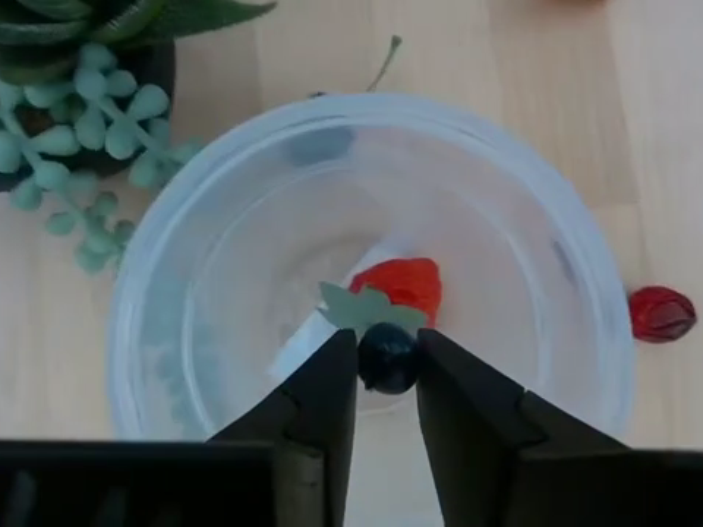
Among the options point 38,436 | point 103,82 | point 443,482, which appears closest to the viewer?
point 443,482

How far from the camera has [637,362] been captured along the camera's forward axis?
182mm

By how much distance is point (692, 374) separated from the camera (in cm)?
18.2

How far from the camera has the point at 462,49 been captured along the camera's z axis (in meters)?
0.194

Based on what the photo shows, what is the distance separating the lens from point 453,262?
0.174m

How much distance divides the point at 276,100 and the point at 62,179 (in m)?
0.089

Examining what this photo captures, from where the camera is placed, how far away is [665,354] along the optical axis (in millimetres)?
183

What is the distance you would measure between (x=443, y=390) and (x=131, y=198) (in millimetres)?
156

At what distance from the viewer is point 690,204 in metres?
0.188

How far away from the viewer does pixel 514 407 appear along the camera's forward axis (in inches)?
2.65

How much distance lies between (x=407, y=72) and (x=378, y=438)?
0.476 ft

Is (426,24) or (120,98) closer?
(120,98)

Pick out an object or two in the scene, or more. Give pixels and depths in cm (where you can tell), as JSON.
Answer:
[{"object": "berry", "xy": [388, 359], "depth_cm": 9.7}, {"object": "red strawberry", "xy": [402, 281]}, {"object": "tupperware", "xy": [166, 278]}]

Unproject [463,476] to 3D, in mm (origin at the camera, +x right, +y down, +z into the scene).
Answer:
(17, 33, 72)

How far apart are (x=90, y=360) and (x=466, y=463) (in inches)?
6.48

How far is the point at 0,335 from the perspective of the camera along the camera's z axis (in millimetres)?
183

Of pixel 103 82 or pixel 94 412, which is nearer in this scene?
pixel 103 82

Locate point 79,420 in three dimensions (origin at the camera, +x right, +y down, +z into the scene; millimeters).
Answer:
(-105, 61, 180)
